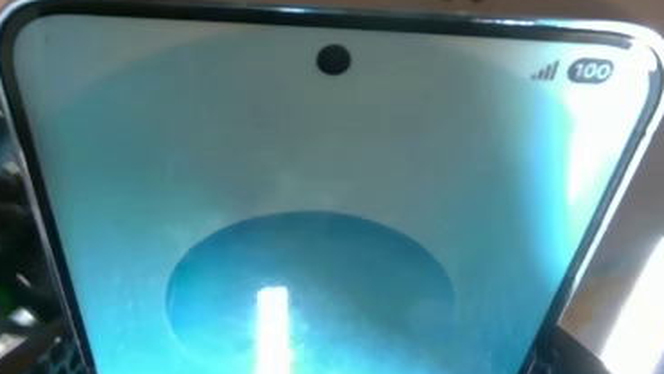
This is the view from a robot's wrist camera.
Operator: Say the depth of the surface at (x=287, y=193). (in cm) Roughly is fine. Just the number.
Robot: 7
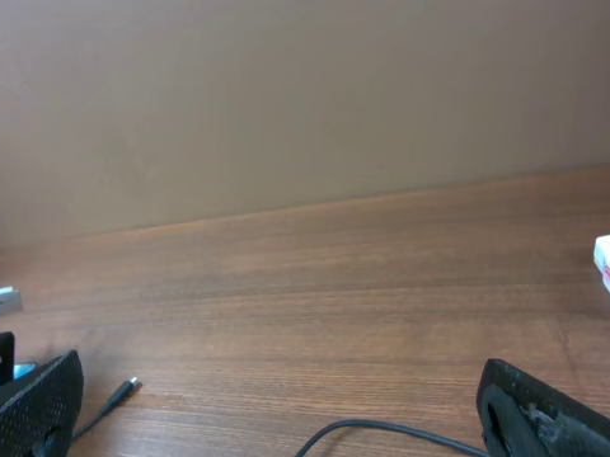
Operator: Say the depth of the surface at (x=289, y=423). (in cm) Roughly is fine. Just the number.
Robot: 30
